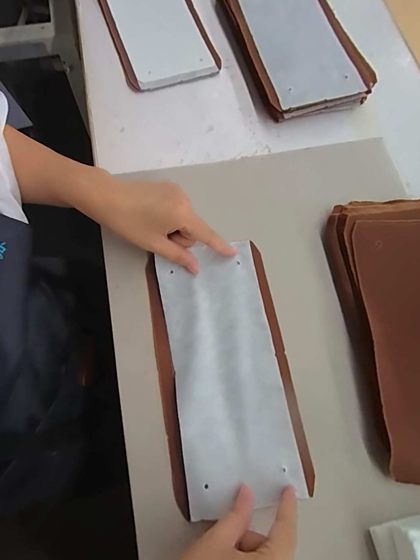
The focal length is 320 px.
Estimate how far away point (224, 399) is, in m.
0.320
